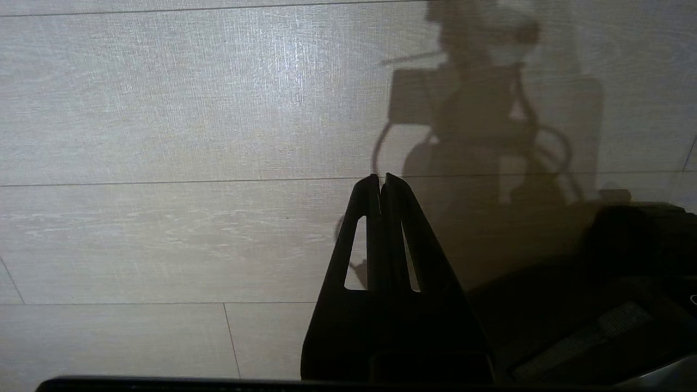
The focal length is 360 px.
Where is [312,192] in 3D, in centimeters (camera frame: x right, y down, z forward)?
(-4.7, -0.6, 45.6)

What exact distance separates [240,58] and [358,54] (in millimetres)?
129

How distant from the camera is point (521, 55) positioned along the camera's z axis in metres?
0.386

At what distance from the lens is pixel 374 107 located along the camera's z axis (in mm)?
412

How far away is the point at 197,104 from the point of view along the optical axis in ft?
1.361

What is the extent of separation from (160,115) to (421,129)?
0.311 metres

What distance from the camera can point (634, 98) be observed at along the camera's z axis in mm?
401

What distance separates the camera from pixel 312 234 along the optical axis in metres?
0.480

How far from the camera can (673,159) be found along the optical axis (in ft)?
1.403

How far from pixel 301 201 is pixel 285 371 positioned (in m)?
0.315

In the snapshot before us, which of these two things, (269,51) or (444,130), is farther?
(444,130)

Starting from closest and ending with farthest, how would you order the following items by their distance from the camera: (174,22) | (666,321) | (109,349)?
(666,321) → (174,22) → (109,349)

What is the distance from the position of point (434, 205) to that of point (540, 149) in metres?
0.142

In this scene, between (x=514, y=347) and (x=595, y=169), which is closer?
(x=514, y=347)

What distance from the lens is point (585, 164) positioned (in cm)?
43.3

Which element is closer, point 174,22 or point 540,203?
point 174,22

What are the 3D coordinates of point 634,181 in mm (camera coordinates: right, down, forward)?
(353, -20, 440)

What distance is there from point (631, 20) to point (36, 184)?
0.733 m

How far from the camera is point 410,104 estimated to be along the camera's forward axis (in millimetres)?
410

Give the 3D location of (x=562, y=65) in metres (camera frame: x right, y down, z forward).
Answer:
(0.233, -0.144, 0.389)

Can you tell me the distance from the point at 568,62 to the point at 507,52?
0.227 feet

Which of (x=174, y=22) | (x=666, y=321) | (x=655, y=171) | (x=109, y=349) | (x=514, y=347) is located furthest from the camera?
(x=109, y=349)

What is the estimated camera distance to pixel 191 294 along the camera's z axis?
0.530 metres
